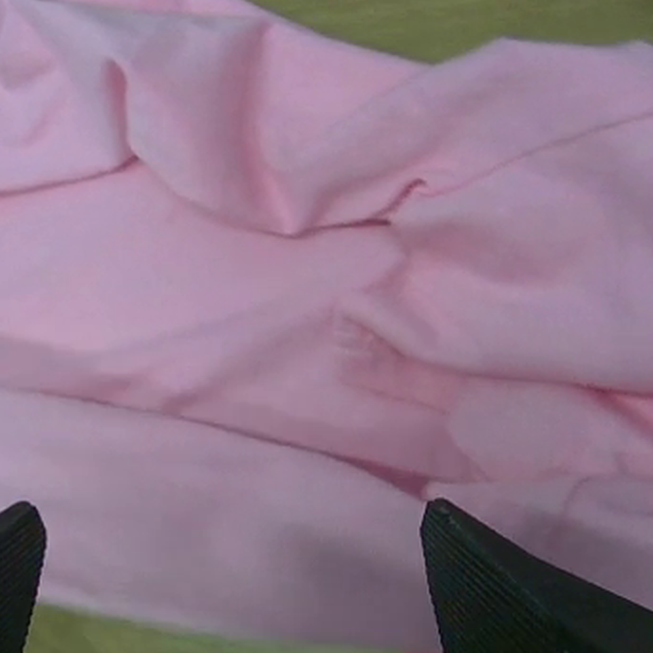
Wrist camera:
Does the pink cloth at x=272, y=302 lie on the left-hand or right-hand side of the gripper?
right
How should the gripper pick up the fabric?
Pinch a raised fold gently
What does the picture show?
A crumpled pink cloth lies on a green surface, with two dark gripper fingers at the bottom edge.
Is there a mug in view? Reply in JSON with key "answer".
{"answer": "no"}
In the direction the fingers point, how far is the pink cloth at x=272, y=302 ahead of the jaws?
12.2 cm
